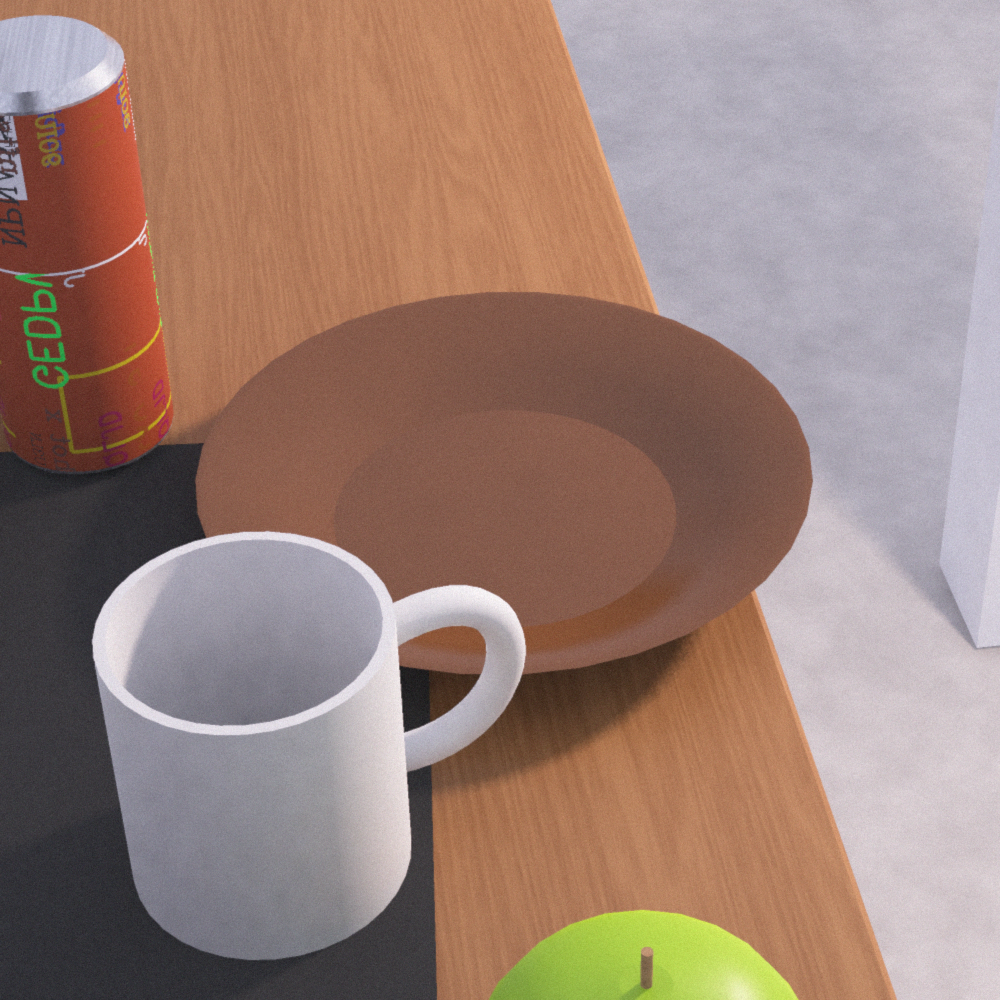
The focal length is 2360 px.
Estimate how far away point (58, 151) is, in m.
0.654
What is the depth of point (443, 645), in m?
0.646
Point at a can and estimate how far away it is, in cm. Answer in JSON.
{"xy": [75, 256], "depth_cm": 67.6}
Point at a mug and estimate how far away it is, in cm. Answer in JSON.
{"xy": [289, 789], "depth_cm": 54.3}
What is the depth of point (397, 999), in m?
0.567
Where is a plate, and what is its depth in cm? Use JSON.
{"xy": [522, 468], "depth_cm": 72.0}
